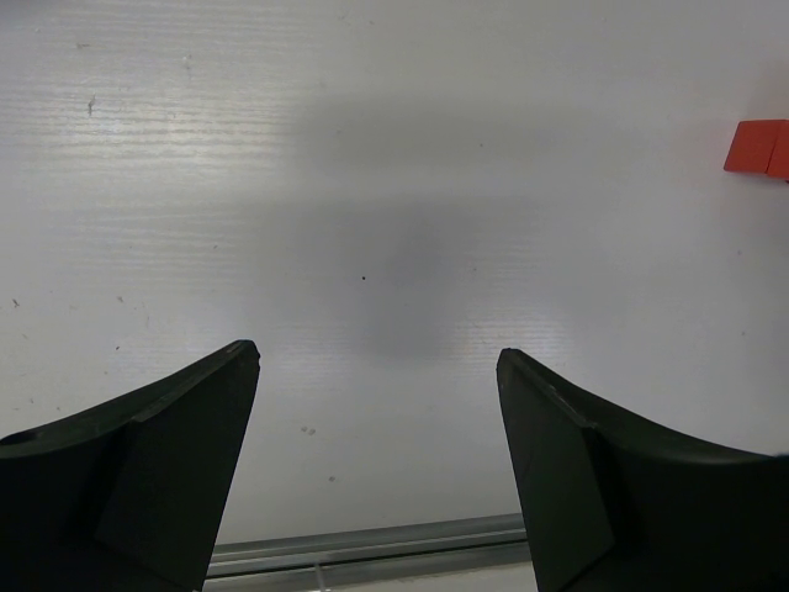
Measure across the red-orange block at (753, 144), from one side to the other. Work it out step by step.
Actual span: about 2.3 cm
Edge pixels: (733, 137), (772, 151)
Apparent span = sqrt((772 - 733)^2 + (151 - 137)^2) = 41 px
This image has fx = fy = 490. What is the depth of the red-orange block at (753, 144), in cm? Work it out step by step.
Distance from the camera = focal length * actual span / apparent span = 490 * 2.3 / 41 = 27.5 cm
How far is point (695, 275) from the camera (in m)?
0.318
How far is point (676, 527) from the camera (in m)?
0.057
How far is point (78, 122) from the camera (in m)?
0.231
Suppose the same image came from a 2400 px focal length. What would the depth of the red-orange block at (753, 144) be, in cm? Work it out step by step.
Distance from the camera = focal length * actual span / apparent span = 2400 * 2.3 / 41 = 134.6 cm
